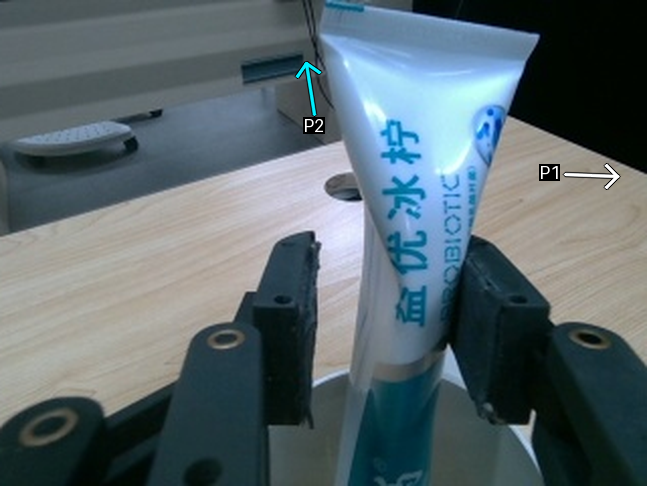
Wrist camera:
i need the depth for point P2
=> 1.48 metres.
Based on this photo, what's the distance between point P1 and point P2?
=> 1.25 metres.
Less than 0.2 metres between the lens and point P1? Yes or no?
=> No.
